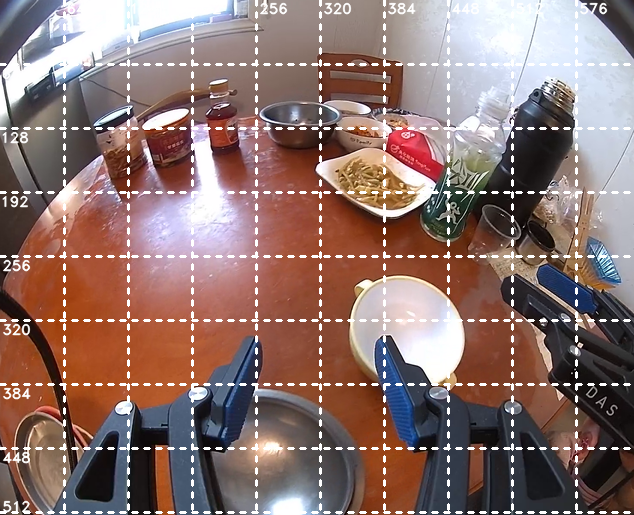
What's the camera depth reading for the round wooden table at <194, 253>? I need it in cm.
About 31.7cm.
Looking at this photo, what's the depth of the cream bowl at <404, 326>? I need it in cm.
It's about 26.5cm away.
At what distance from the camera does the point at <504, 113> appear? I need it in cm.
Looks like 20.8cm.
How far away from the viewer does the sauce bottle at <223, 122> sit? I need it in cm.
That's 42.9cm.
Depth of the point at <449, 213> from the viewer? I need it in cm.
It's roughly 32.3cm from the lens.
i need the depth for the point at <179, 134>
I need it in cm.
42.2cm from the camera.
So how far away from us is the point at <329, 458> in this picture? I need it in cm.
Somewhere near 14.6cm.
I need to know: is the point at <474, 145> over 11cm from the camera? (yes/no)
yes
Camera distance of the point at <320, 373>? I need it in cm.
Maybe 23.5cm.
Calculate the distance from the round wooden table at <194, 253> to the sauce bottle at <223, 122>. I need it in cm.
roughly 27.4cm
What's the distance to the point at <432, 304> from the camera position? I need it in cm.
That's 25.1cm.
